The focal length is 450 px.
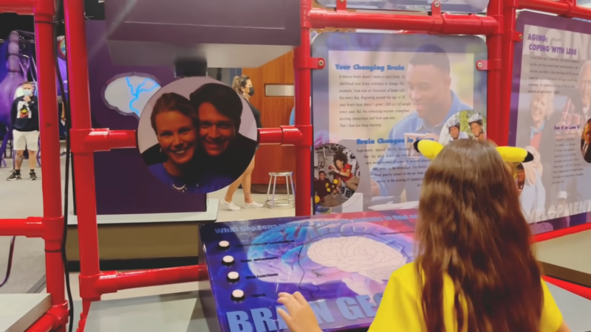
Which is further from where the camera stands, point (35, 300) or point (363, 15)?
point (363, 15)

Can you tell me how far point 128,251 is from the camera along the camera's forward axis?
9.14ft

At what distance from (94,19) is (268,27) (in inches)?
85.6

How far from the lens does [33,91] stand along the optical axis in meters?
5.34

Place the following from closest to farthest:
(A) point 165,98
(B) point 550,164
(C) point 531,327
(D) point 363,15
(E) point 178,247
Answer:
(C) point 531,327 < (A) point 165,98 < (D) point 363,15 < (B) point 550,164 < (E) point 178,247

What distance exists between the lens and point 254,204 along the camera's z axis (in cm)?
457

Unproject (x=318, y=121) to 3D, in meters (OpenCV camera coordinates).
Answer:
(0.08, -0.14, 1.47)

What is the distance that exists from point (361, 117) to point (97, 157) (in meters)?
1.93

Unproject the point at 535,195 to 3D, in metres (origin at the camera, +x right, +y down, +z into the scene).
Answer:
(0.99, 0.12, 1.87)

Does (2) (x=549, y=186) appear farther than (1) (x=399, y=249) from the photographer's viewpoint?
Yes

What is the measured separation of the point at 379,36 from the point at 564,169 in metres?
1.07

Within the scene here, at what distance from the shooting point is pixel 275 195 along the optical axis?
520 centimetres

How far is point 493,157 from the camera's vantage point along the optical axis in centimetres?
77

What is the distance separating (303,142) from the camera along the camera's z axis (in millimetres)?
1324

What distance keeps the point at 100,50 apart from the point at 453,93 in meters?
2.09

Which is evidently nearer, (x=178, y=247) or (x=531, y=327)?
(x=531, y=327)

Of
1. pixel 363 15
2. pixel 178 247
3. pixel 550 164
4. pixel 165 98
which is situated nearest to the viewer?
pixel 165 98

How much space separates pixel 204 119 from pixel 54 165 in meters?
0.39

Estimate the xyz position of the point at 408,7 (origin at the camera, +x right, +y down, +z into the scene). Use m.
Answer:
(0.38, -0.53, 1.53)

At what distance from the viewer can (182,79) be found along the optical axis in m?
1.10

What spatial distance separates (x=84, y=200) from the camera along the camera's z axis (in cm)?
111

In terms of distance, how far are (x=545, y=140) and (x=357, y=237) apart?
1.21m

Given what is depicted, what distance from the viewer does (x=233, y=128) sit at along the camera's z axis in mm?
1148
